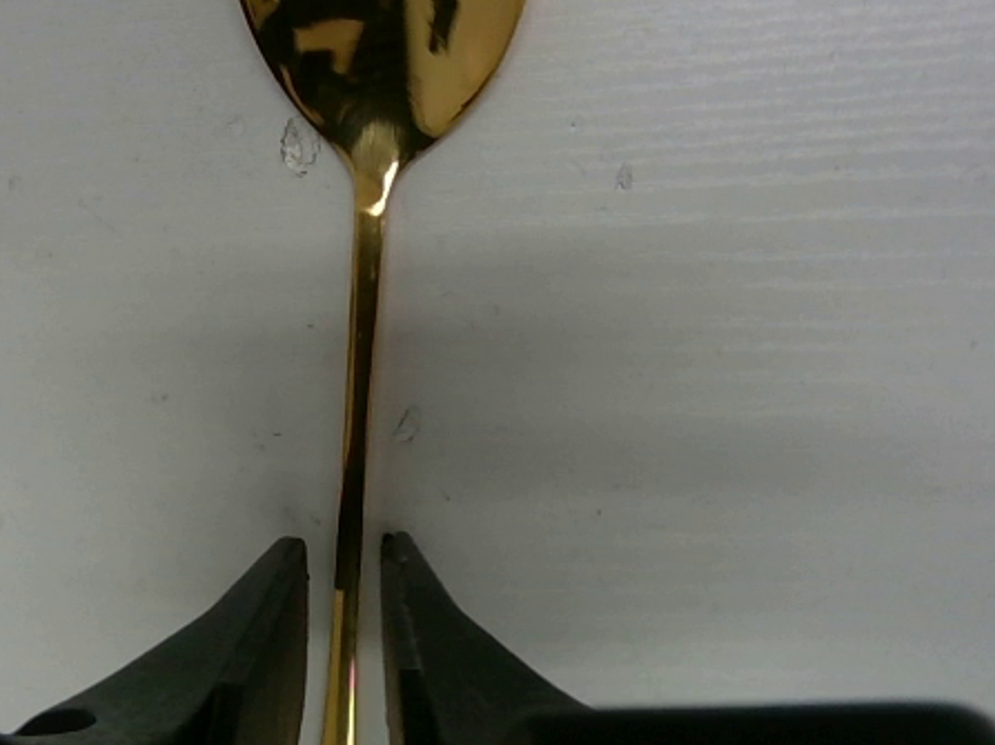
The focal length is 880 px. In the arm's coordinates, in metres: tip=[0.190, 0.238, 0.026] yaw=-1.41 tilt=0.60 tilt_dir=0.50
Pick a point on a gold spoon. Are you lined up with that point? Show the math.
Gold spoon: pixel (379, 5)
Spot straight below the gripper: (349, 550)
Gap right in the image ≈ 0.008 m
Gap up in the image ≈ 0.084 m
Image right, in the arm's axes = (cos(yaw), sin(yaw)) = (cos(-1.41), sin(-1.41)) = (0.160, -0.987)
Image up, in the arm's axes = (-sin(yaw), cos(yaw)) = (0.987, 0.160)
Move = gap right × image right + gap up × image up = 0.008 × (0.160, -0.987) + 0.084 × (0.987, 0.160) = (0.084, 0.006) m
Goal = tip + move = (0.190, 0.238) + (0.084, 0.006) = (0.274, 0.244) m
Length of the move = √(0.084² + 0.006²) = 0.084 m
Lined up (within 0.02 m)? 0.084 ≥ 0.02, so no
